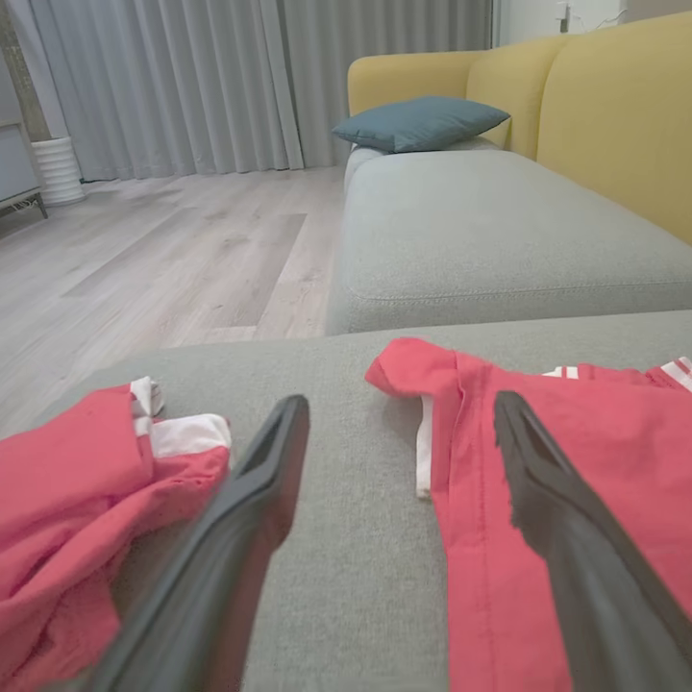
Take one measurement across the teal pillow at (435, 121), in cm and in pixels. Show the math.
Physical size ≈ 55.9 cm
Edges: (346, 140), (498, 109)
Size in the image = √((498 - 346)² + (140 - 109)²) = 155 px
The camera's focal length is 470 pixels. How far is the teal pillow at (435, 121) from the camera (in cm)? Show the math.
Distance = focal length · physical size / size in the image = 470 · 55.9 / 155 = 169.5 cm
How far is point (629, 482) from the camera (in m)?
0.22
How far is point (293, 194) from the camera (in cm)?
272.6
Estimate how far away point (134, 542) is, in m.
0.25
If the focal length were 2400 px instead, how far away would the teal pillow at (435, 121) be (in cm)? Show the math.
Distance = focal length · physical size / size in the image = 2400 · 55.9 / 155 = 865.5 cm
